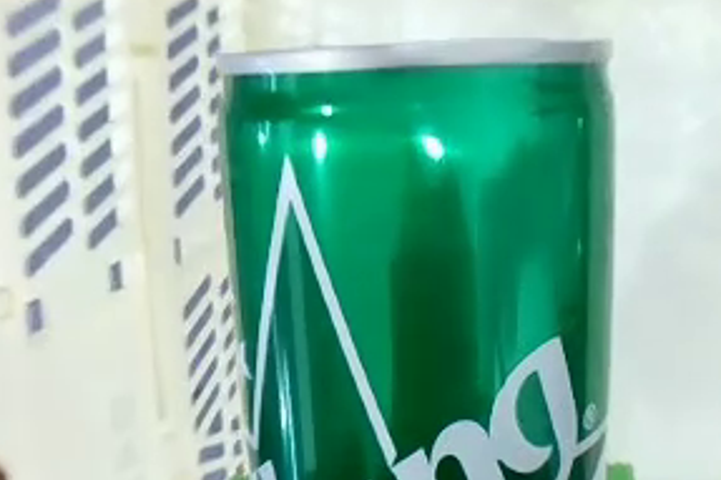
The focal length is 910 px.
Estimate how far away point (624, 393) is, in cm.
36.6
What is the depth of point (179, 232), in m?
0.32
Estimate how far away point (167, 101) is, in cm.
30.5
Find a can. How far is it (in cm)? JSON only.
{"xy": [418, 189], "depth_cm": 9.7}
